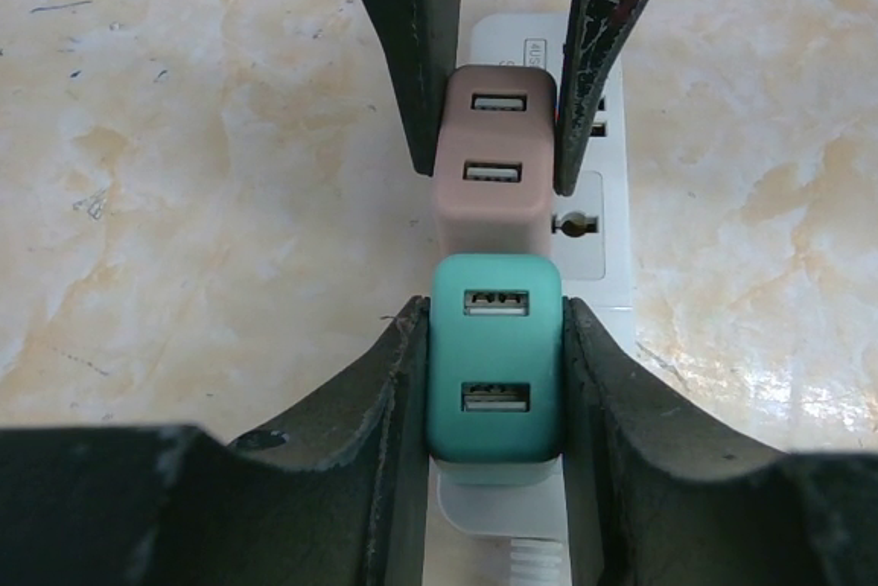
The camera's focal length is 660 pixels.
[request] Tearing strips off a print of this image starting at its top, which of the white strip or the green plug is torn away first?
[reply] The white strip
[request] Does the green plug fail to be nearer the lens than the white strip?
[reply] No
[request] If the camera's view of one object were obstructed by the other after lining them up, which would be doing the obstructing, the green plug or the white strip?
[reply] The green plug
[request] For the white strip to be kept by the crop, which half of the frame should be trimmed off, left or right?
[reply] Left
